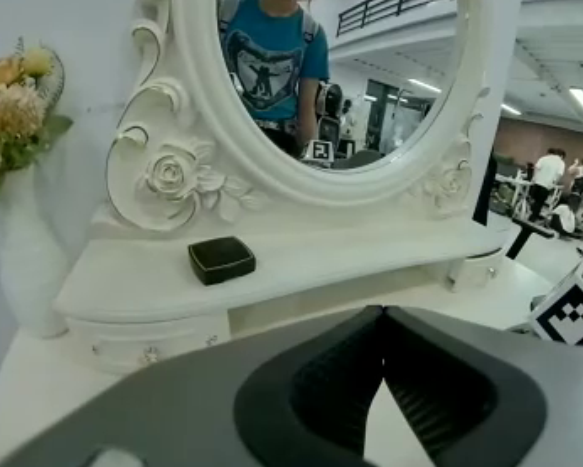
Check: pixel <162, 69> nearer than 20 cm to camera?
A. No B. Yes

A

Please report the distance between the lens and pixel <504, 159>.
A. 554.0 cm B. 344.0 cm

B

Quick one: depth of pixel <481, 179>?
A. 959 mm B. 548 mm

B

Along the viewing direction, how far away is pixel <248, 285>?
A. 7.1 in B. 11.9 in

B

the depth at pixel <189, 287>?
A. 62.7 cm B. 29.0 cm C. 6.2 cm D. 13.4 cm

B

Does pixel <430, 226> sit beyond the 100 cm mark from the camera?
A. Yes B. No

B

